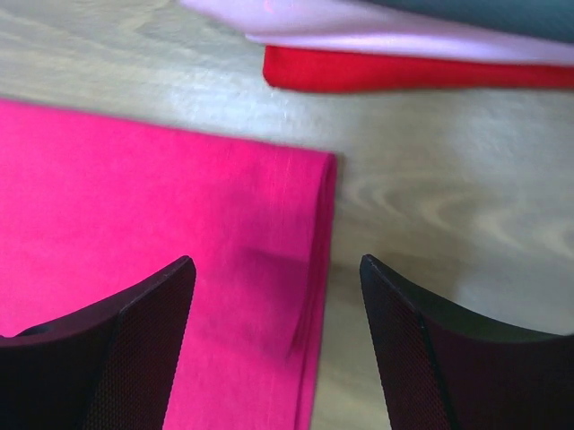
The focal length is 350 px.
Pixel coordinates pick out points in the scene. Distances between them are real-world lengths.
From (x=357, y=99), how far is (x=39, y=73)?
0.182m

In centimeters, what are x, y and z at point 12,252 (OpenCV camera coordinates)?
(-18.6, 2.4, 23.3)

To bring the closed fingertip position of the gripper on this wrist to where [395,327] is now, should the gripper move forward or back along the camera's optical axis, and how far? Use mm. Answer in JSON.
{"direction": "back", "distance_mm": 47}

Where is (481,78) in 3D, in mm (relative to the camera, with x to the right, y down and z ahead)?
(65, -47, 118)

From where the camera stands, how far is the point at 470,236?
0.459ft

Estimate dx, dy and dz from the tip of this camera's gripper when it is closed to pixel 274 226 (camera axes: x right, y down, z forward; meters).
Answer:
(-0.001, -0.015, 0.013)

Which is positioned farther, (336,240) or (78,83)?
(78,83)

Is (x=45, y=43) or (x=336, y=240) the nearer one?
(x=336, y=240)

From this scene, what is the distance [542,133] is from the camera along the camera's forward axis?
12.5 cm

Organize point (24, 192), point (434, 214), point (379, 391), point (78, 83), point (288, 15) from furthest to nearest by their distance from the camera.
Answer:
point (24, 192)
point (78, 83)
point (379, 391)
point (434, 214)
point (288, 15)

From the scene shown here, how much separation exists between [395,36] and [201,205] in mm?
113

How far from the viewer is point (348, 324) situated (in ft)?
0.540

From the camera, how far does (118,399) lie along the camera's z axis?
0.278ft

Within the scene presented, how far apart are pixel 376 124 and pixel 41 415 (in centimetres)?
13.5

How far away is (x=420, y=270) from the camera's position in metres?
0.149

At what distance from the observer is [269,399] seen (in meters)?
0.185

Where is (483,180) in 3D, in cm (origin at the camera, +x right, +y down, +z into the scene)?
(7.5, -1.4, 13.4)

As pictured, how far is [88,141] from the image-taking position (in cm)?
19.2

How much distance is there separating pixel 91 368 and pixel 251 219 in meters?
0.101

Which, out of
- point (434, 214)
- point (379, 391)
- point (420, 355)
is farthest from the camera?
point (379, 391)

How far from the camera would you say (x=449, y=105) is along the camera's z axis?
0.438ft

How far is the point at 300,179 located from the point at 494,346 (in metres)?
0.110

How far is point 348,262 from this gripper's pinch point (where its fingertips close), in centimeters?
3.4

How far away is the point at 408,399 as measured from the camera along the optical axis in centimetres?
9.2

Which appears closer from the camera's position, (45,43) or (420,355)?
(420,355)

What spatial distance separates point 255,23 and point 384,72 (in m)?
0.050

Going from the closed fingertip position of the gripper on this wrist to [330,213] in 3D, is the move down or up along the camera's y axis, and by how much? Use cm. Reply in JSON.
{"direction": "up", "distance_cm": 2.1}
